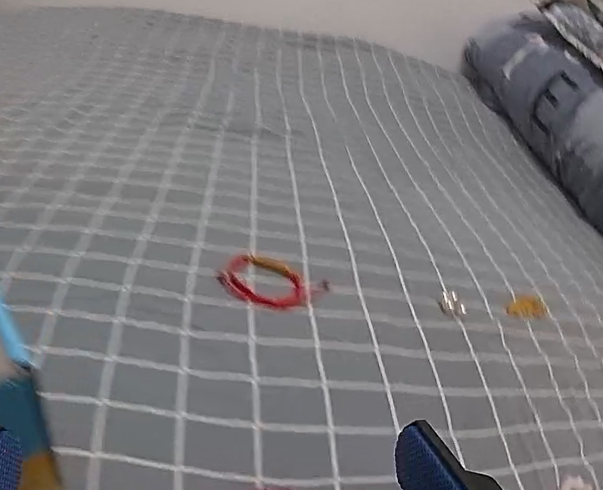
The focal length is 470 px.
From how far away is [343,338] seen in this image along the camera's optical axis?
1.181 feet

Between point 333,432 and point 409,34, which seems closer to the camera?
point 333,432

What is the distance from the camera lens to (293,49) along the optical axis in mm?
1073

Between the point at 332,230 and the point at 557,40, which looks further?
the point at 557,40

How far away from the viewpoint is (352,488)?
258 mm

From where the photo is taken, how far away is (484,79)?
3.837 feet

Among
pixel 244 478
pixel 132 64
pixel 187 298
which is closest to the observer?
pixel 244 478

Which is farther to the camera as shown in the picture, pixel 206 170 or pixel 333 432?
pixel 206 170

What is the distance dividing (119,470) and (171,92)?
2.256ft

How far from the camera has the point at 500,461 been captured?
0.988ft

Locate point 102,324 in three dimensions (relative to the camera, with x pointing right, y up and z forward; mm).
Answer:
(-140, -55, 305)

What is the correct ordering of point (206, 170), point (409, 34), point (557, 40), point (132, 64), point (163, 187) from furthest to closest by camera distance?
point (409, 34) > point (557, 40) > point (132, 64) > point (206, 170) > point (163, 187)

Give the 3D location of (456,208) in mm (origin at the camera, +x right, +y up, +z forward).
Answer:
(229, 57, 658)

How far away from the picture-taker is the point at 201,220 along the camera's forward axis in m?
0.452

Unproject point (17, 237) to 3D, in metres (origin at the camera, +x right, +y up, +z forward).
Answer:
(-0.249, 0.013, 0.359)

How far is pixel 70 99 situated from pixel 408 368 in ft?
2.129

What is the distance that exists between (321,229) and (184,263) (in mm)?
164

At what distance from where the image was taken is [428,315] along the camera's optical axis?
416mm

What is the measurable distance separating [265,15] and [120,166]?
2.703 ft

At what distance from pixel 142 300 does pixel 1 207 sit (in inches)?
7.88

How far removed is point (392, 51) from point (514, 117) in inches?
14.95

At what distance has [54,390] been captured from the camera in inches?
9.88

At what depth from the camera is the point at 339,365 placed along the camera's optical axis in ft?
1.102
